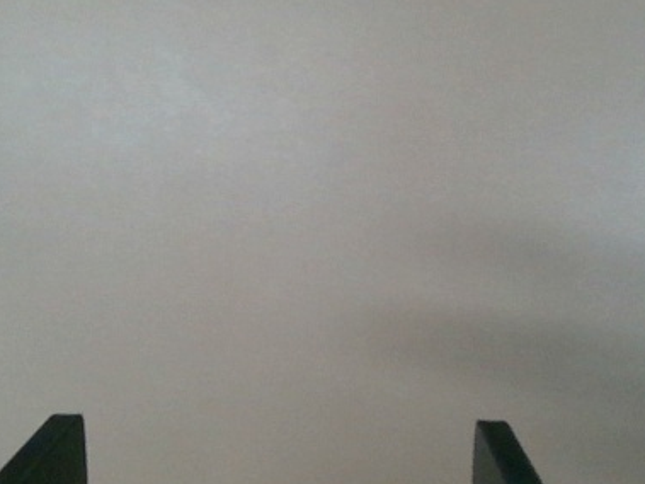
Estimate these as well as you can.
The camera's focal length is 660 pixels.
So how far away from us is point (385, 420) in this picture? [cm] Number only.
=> 59.0
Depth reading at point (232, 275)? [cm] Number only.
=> 58.4
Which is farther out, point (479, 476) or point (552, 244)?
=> point (552, 244)
